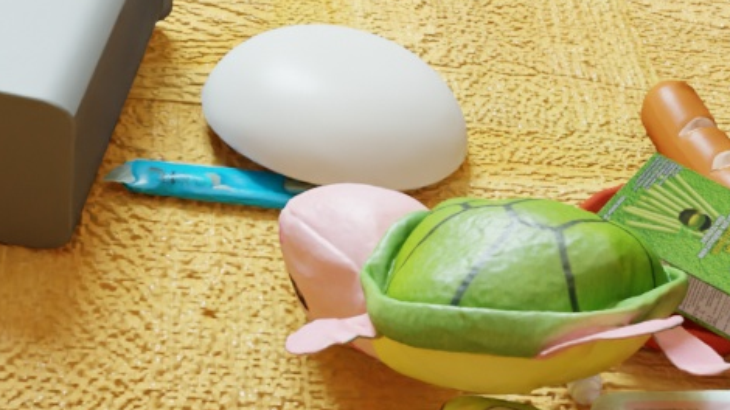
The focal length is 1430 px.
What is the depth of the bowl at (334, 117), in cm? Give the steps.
Edge pixels: (201, 95), (463, 115)
True size ≈ 14.4 cm
Apparent size = sqrt((463 - 201)^2 + (115 - 95)^2) = 263 px
Distance = focal length * true size / apparent size = 1430 * 14.4 / 263 = 78.3 cm
